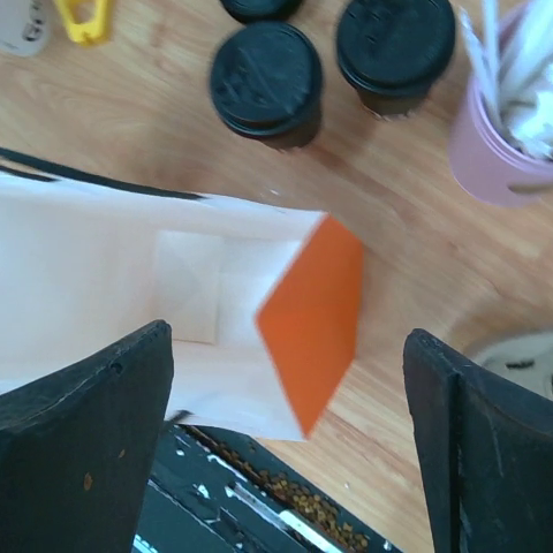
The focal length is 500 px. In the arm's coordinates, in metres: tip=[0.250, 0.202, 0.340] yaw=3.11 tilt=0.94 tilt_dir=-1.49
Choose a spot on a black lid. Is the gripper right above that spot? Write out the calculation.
Black lid: pixel (398, 33)
Spot straight below the gripper: (354, 311)
Offset right in the image ≈ 0.042 m
Offset up in the image ≈ 0.200 m
Image right, in the arm's axes = (cos(yaw), sin(yaw)) = (cos(3.11), sin(3.11)) = (-1.000, 0.032)
Image up, in the arm's axes = (-sin(yaw), cos(yaw)) = (-0.032, -1.000)
Move = offset right × image right + offset up × image up = 0.042 × (-1.000, 0.032) + 0.200 × (-0.032, -1.000) = (-0.048, -0.199) m
Goal = tip + move = (0.250, 0.202) + (-0.048, -0.199) = (0.202, 0.003) m
Distance to move = √((-0.048)² + (-0.199)²) = 0.205 m
Lined up (within 0.02 m)? 0.205 ≥ 0.02, so no
